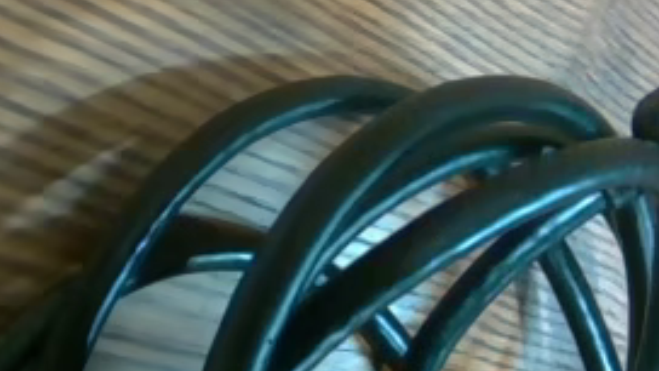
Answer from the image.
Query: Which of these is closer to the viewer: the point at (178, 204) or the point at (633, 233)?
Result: the point at (178, 204)
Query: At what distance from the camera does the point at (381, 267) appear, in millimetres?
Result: 90 mm
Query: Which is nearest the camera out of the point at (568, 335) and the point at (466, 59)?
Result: the point at (466, 59)
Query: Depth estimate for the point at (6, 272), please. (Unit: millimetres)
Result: 92 mm
